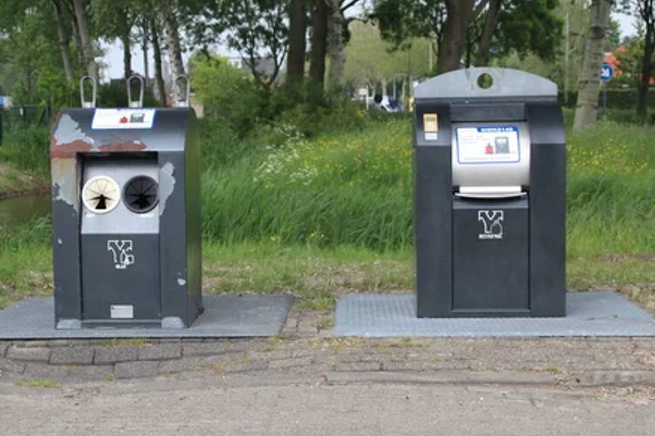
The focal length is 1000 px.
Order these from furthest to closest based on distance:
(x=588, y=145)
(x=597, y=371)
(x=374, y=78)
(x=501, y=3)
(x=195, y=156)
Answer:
(x=374, y=78)
(x=501, y=3)
(x=588, y=145)
(x=195, y=156)
(x=597, y=371)

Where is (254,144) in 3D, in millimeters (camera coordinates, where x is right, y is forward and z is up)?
(-1762, 24224, 1798)

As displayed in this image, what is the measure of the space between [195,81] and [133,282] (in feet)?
212

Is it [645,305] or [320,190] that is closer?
[645,305]

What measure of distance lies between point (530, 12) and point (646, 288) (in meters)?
36.0

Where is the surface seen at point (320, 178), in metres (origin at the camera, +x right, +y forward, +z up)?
(-0.11, 15.88, 0.63)

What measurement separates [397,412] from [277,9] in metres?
38.2

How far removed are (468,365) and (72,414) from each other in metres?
2.25

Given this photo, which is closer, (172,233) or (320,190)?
(172,233)

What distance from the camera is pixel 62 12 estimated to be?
42.2 meters

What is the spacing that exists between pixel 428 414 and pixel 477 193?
6.09 feet

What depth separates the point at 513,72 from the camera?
6771 mm

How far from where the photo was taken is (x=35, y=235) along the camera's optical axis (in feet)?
41.5

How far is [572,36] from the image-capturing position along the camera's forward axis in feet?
217

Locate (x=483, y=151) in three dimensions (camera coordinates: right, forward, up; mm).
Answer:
(1021, 6583, 436)

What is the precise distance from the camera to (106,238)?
6.47 m

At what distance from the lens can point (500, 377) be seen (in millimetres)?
5709

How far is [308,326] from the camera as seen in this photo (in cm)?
666

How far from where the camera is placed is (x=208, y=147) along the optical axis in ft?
78.9

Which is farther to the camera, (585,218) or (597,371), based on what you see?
(585,218)

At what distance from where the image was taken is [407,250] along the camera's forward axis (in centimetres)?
1101

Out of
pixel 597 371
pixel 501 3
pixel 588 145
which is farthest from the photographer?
pixel 501 3

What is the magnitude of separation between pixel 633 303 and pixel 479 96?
6.22ft
